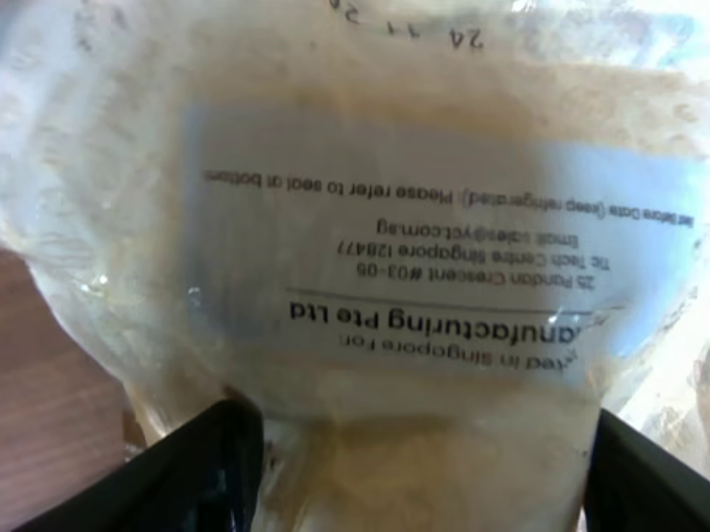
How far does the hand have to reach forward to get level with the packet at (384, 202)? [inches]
About 0.2 inches
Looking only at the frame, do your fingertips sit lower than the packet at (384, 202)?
Yes
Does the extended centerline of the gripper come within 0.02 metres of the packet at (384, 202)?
No
